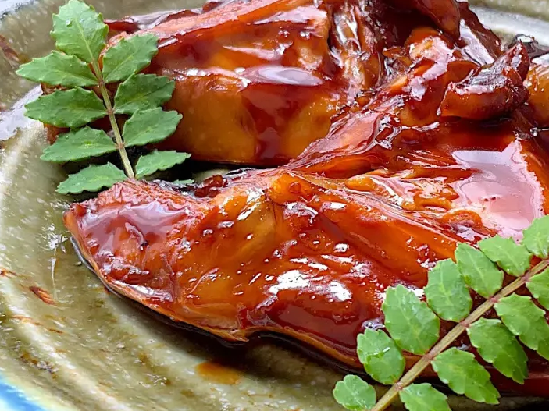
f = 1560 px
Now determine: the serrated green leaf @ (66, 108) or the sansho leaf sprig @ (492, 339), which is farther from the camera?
The serrated green leaf

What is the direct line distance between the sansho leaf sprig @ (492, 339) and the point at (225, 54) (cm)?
11.2 centimetres

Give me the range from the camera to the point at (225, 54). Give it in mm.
379 millimetres

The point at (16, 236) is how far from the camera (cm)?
35.9 centimetres

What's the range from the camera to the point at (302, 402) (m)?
0.333 metres

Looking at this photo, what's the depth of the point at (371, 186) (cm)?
33.8 centimetres

